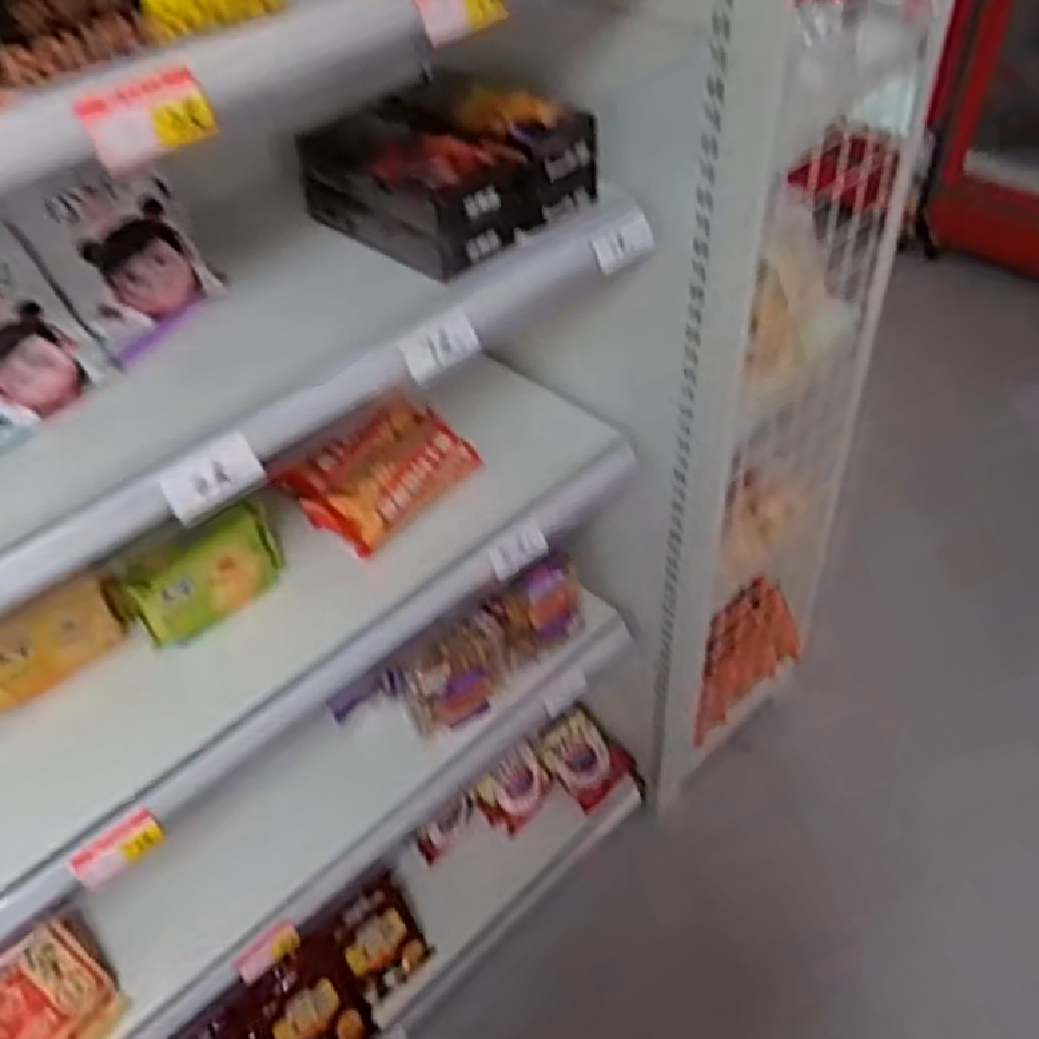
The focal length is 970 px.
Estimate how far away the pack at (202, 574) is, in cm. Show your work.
Edges: (135, 616), (275, 535)
Real size ≈ 15.1 cm
Size in pixels = √((275 - 135)² + (616 - 535)²) = 162 px
Distance = focal length × real size / size in pixels = 970 × 15.1 / 162 = 90.4 cm
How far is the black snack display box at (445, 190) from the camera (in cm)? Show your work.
Edges: (332, 226), (589, 111)
Real size ≈ 24.8 cm
Size in pixels = √((589 - 332)² + (226 - 111)²) = 282 px
Distance = focal length × real size / size in pixels = 970 × 24.8 / 282 = 85.3 cm
